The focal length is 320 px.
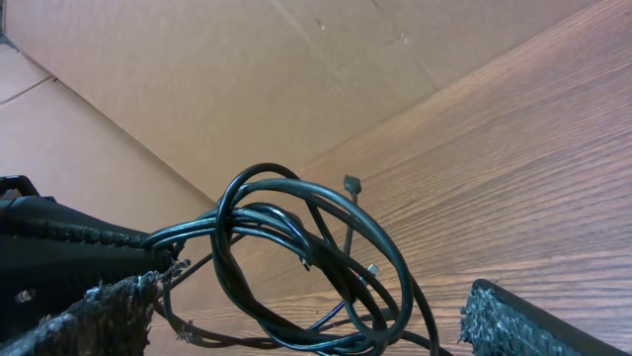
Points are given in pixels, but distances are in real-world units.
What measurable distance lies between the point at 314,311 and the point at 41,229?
1.169ft

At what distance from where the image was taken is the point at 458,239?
0.350m

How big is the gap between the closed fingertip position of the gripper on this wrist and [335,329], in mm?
339

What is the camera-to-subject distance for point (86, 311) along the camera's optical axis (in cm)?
6.9

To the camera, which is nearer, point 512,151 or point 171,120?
point 512,151

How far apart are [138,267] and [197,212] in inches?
38.39

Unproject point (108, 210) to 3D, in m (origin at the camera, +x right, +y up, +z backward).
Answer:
(-0.593, -0.098, -0.920)

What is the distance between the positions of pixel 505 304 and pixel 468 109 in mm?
467

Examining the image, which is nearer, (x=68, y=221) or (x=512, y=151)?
(x=68, y=221)

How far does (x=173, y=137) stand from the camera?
927mm

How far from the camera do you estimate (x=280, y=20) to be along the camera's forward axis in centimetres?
58.8

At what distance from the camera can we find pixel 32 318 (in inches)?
6.15

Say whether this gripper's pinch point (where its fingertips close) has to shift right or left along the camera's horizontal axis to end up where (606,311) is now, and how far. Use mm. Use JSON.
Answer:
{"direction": "right", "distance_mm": 207}

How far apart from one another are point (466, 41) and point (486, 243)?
35.7 cm

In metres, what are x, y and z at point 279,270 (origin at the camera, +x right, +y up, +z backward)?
(-0.061, -0.171, -0.582)

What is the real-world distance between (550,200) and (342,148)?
18.04 inches

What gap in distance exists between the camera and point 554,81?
1.300ft

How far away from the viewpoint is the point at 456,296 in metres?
0.311

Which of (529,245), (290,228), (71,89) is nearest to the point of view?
(290,228)

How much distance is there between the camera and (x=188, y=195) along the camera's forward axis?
3.541 ft

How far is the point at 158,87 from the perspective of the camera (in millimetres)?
802

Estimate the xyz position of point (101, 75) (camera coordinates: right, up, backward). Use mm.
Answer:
(-562, 266, -841)

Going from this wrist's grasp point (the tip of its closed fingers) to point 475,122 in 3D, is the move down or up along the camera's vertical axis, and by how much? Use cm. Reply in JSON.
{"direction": "up", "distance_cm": 11.2}

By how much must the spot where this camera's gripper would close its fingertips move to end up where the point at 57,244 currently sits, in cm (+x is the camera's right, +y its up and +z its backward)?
(-12.3, 0.2, -5.8)

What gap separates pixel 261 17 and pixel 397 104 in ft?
1.010

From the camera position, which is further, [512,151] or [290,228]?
[512,151]

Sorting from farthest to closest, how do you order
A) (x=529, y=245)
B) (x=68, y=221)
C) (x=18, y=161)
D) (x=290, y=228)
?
(x=18, y=161) > (x=529, y=245) > (x=68, y=221) > (x=290, y=228)
